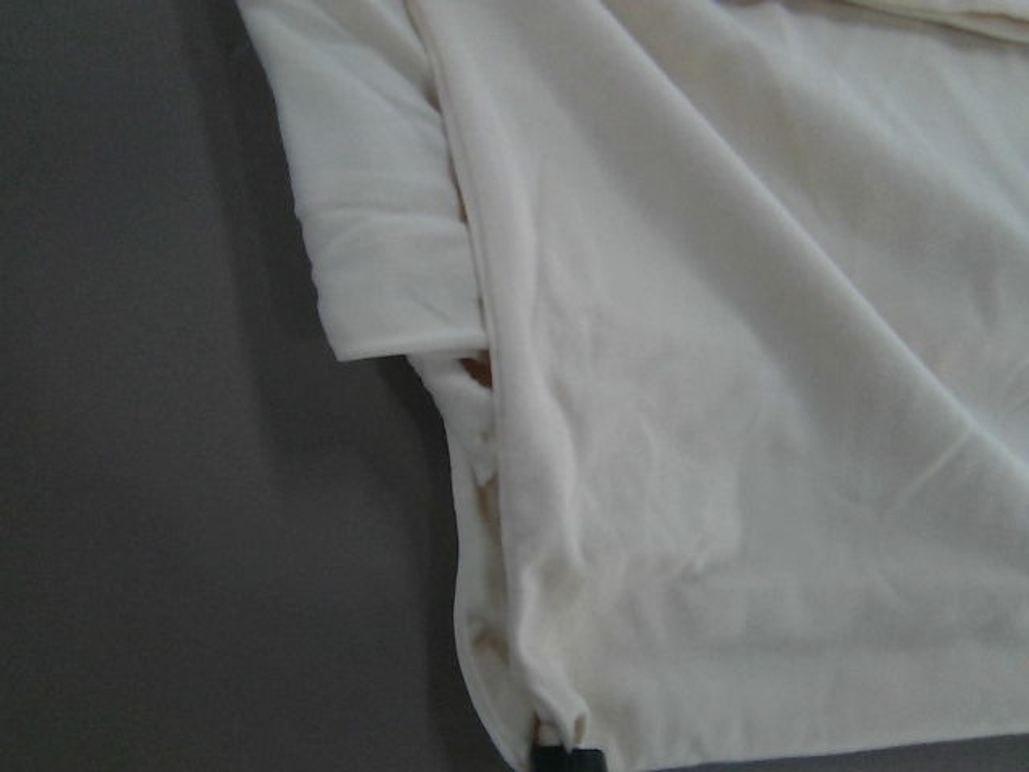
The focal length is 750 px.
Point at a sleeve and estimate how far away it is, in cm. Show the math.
Location: (380, 213)
Edges: (294, 191), (445, 152)
Size in the image = sqrt((445 - 294)^2 + (191 - 152)^2) = 156 px
Actual size ≈ 3.8 cm
Depth = focal length * actual size / size in the image = 750 * 3.8 / 156 = 18.3 cm
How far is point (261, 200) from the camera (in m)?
0.18
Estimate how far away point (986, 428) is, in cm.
21.6
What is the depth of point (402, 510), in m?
0.17
